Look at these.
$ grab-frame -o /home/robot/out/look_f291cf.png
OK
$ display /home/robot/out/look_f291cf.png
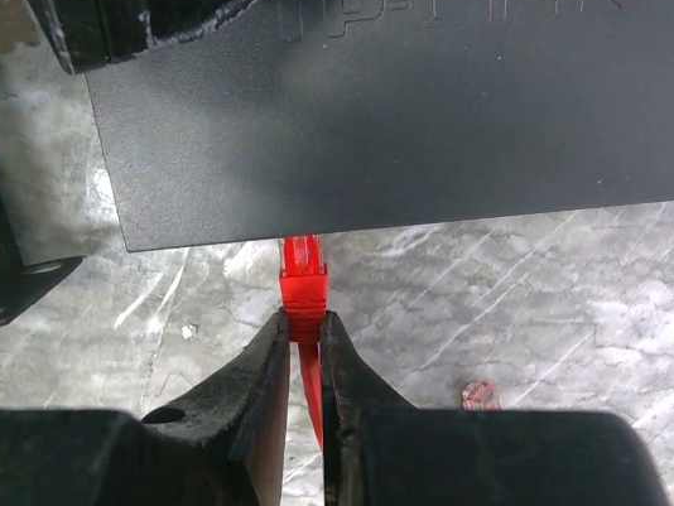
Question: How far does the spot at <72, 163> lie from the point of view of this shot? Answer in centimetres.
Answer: 13.8cm.

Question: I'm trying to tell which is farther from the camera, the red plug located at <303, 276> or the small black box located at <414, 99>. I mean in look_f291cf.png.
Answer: The red plug.

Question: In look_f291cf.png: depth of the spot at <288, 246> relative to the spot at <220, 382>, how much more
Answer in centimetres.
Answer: 4.9cm.

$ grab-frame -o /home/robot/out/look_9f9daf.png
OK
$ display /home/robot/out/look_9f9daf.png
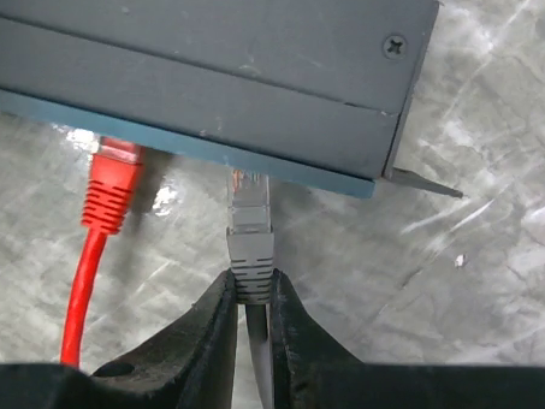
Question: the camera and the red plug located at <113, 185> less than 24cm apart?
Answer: Yes.

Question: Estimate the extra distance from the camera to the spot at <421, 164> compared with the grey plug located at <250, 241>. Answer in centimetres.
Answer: 2.0cm.

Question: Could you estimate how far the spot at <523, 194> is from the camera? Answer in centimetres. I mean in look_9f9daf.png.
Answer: 15.6cm.

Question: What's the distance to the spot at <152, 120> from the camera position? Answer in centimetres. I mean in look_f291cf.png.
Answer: 11.3cm.

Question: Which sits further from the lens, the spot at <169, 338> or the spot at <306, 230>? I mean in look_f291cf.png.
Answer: The spot at <169, 338>.

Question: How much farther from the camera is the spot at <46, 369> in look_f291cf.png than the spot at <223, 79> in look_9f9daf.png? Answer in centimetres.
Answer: 4.9cm.

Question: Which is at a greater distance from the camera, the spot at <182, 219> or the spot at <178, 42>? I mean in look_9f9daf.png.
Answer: The spot at <182, 219>.

